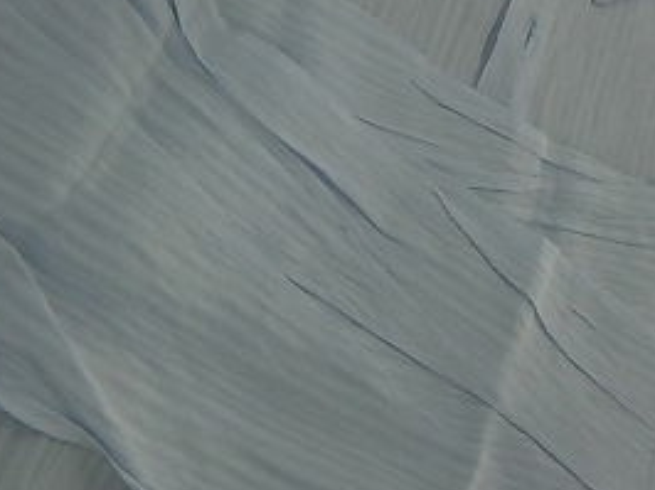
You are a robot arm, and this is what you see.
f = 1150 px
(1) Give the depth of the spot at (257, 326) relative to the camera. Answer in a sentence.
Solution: The photo places the spot at (257, 326) at a depth of 0.349 m.
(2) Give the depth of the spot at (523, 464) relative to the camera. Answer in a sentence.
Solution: The z-distance from the camera to the spot at (523, 464) is 0.409 m.
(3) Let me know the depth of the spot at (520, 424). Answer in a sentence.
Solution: The estimated depth of the spot at (520, 424) from the camera is 0.409 m.
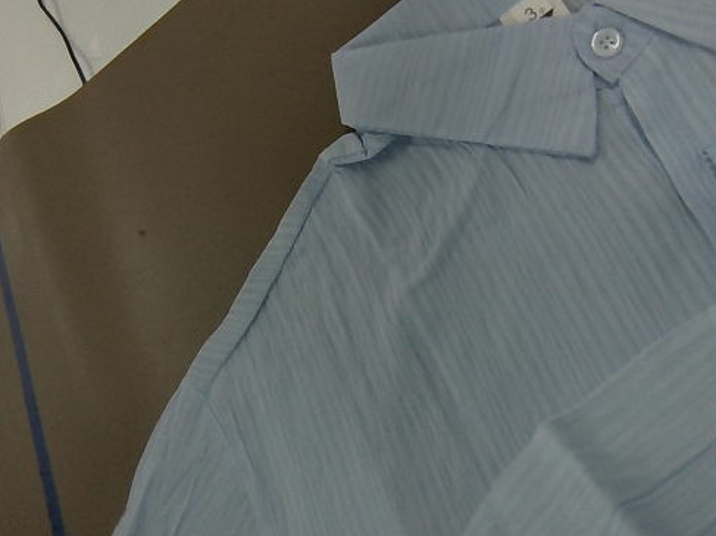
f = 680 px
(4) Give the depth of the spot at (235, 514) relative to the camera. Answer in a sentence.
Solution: The photo places the spot at (235, 514) at a depth of 0.340 m.
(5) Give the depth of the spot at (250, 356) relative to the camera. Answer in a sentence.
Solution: The z-distance from the camera to the spot at (250, 356) is 0.348 m.
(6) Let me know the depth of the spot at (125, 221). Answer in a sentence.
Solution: The estimated depth of the spot at (125, 221) from the camera is 0.404 m.
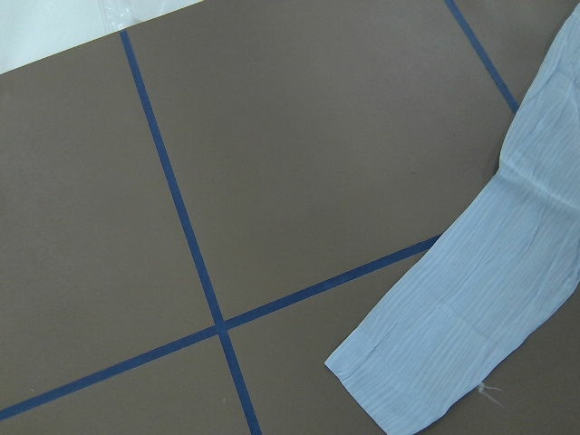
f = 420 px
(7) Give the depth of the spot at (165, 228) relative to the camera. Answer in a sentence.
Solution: The photo places the spot at (165, 228) at a depth of 0.472 m.
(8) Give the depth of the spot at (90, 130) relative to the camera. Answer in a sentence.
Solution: The z-distance from the camera to the spot at (90, 130) is 0.510 m.
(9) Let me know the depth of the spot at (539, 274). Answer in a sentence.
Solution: The estimated depth of the spot at (539, 274) from the camera is 0.437 m.
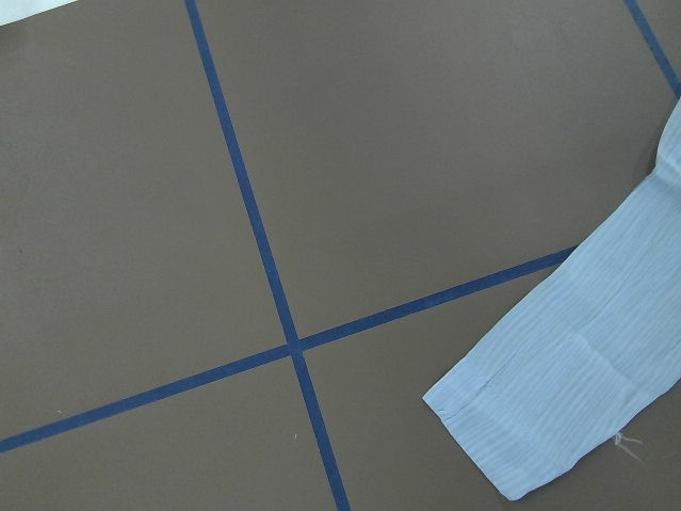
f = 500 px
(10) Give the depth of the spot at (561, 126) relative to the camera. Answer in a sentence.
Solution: The photo places the spot at (561, 126) at a depth of 0.447 m.
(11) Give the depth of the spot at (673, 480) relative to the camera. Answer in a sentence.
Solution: The z-distance from the camera to the spot at (673, 480) is 0.377 m.
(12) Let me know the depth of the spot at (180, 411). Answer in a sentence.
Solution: The estimated depth of the spot at (180, 411) from the camera is 0.409 m.
